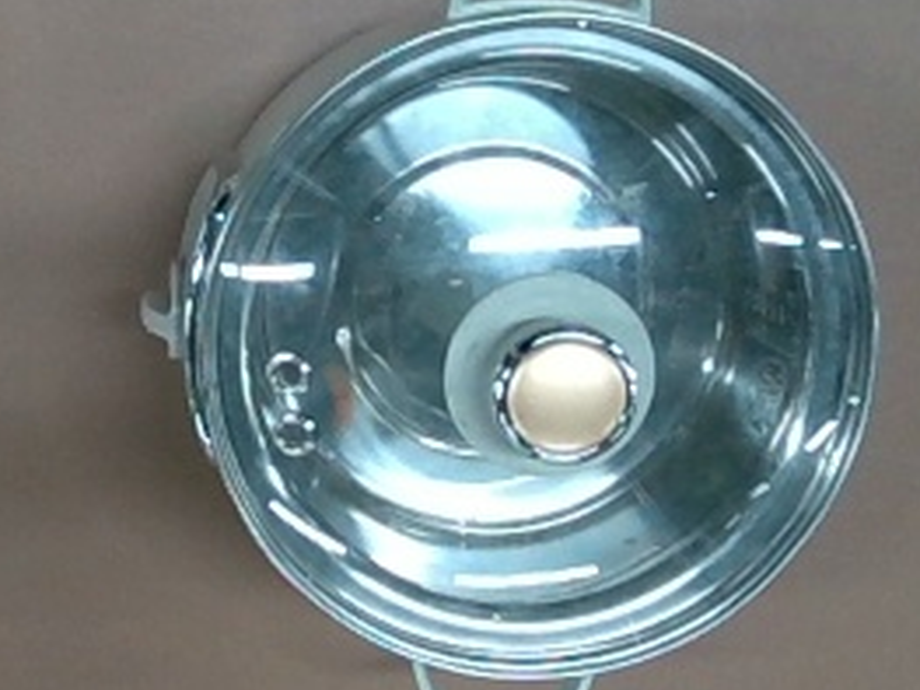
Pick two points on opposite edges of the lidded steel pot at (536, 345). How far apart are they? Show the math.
Physical size: about 23.9 cm
Edge pixels: (276, 565), (778, 103)
Size in the image = sqrt((778 - 276)^2 + (565 - 103)^2) = 682 px
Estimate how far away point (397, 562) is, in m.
0.507
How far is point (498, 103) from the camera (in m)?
0.563
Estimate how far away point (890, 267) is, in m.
0.598
